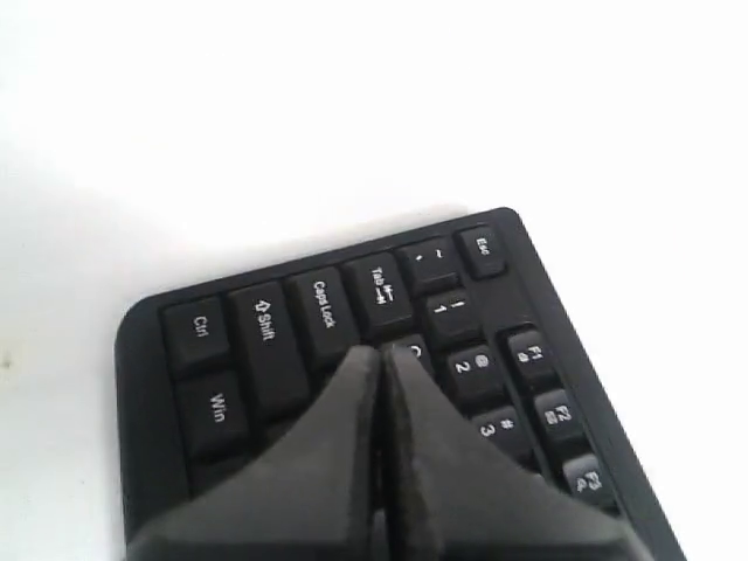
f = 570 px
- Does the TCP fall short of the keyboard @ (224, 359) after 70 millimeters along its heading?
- nope
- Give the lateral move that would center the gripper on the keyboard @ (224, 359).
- left by 45 millimeters
